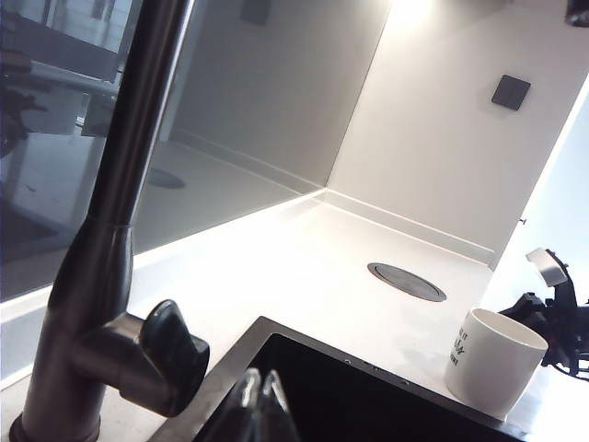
Looking down the gripper's axis, the fingertips are behind the mug by 10 inches.
I need to move sideways to line up with the mug, and the move is 8 inches to the right.
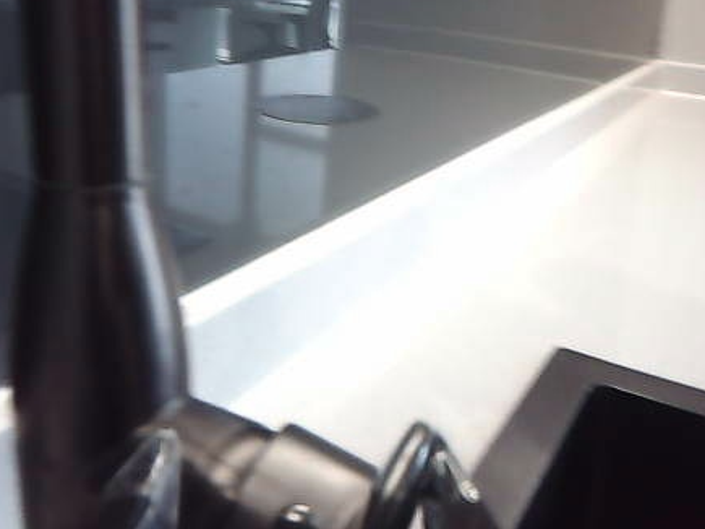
Looking down the gripper's axis, the fingertips are behind the faucet column seen at (81, 185) by 3 inches.
I need to move sideways to line up with the faucet column seen at (81, 185), and the move is 2 inches to the left.
